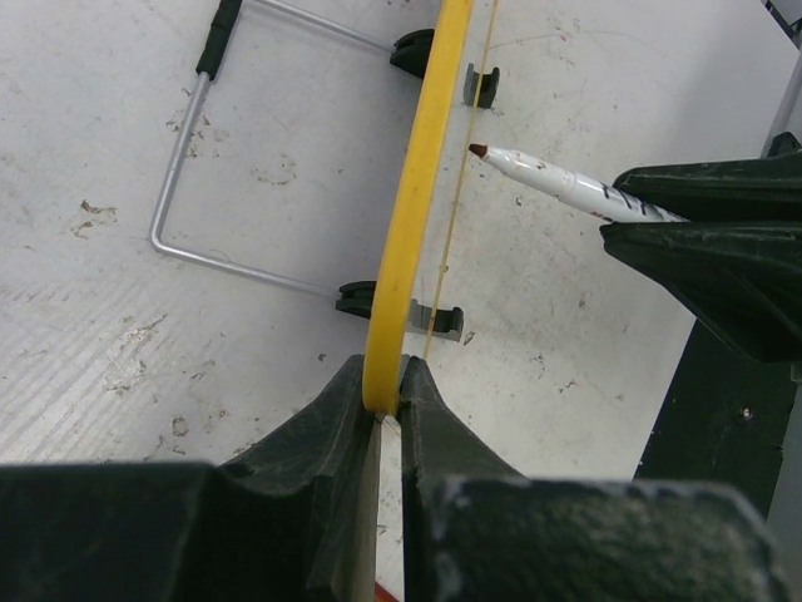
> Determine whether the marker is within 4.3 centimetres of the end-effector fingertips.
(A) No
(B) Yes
A
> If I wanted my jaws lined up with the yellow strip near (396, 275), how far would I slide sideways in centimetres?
0.4 centimetres right
